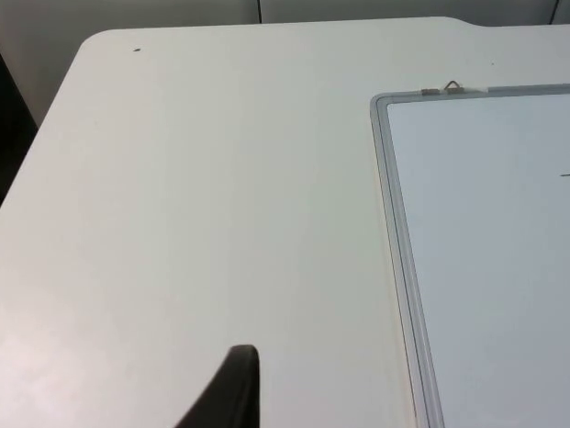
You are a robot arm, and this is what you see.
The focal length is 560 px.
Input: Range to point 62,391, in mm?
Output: 410
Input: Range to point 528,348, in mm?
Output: 409
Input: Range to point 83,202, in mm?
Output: 546
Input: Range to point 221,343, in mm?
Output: 430
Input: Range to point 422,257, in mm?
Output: 472
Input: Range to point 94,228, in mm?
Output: 521
